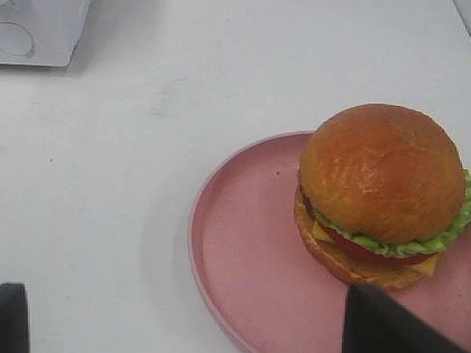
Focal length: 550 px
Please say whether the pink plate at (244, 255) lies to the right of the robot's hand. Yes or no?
yes
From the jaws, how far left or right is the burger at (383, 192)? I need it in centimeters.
Should be 12.1 centimeters to the right.
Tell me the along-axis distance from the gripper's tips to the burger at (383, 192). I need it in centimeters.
I'd say 20.5 centimeters.
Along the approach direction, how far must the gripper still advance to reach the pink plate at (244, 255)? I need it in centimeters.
25.4 centimeters more.
